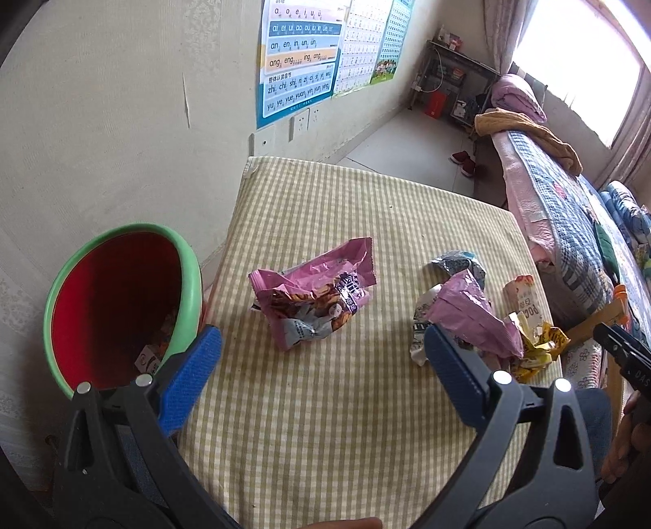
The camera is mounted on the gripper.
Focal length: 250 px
Query: Tell me how far into the scene the spot at (208,162) sits, measured from the camera.
Result: 486 millimetres
Query: Looking at this photo, would you say the spot at (327,97) is nearer to the camera than the spot at (417,432)? Answer yes or no.
Result: no
Query: Of the spot at (315,278) and the spot at (303,175), which is a longer way from the camera?
Result: the spot at (303,175)
Query: What depth does the camera see the spot at (268,426) at?
Result: 185 millimetres
Query: From the viewpoint of this shot, is the spot at (262,423) under 280 millimetres away? Answer yes or no.
Result: yes
Query: How far from the spot at (268,426) is the spot at (303,175)?
Result: 348 millimetres
